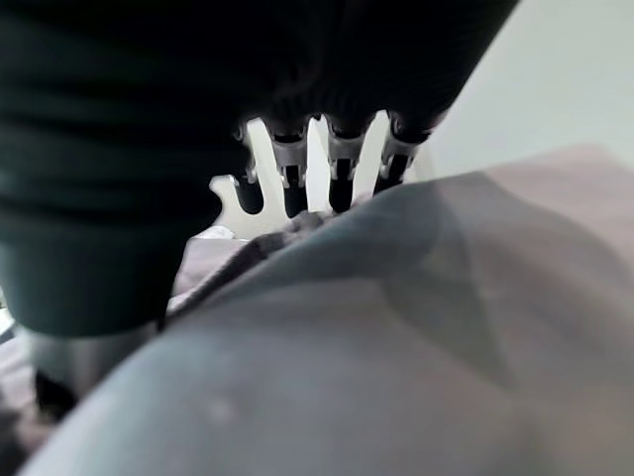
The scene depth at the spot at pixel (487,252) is 11.8 cm.
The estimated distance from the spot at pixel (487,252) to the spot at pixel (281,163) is 9.0 cm.
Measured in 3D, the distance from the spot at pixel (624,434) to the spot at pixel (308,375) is 8.0 cm.
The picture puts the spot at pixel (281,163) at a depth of 13.7 cm.
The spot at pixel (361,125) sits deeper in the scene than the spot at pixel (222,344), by 2.7 cm.
